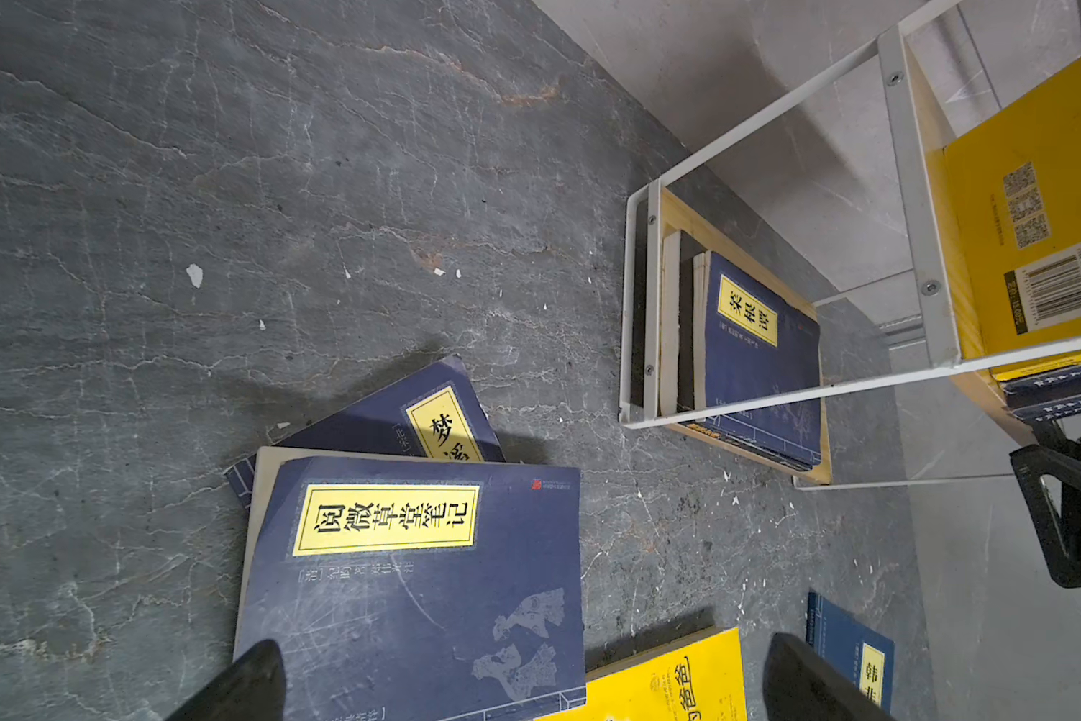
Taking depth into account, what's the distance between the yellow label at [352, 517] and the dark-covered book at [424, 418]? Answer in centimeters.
It comes to 6.8 cm.
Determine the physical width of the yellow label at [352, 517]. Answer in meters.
roughly 0.030 m
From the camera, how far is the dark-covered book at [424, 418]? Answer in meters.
The dark-covered book at [424, 418] sits about 0.272 m away.
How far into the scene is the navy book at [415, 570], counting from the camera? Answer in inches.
Somewhere near 9.7 in.
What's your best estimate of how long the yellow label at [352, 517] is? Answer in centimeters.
I'd guess 9.1 cm.
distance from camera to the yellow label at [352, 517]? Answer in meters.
0.222 m or so.
